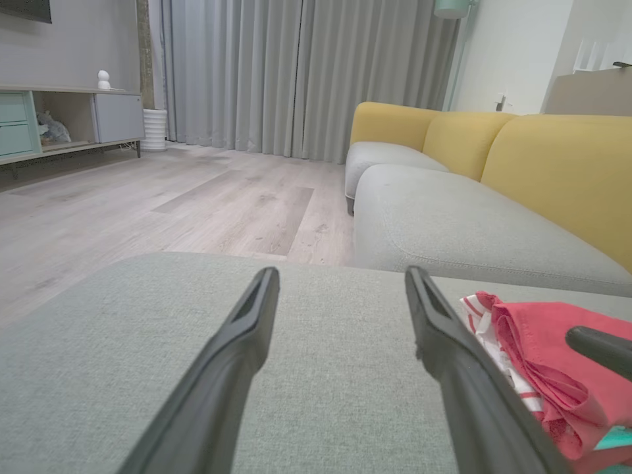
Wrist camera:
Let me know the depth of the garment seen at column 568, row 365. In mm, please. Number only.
207
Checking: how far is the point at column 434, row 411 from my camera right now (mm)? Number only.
216
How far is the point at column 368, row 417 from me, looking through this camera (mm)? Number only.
210
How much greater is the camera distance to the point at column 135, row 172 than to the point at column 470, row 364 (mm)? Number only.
2237
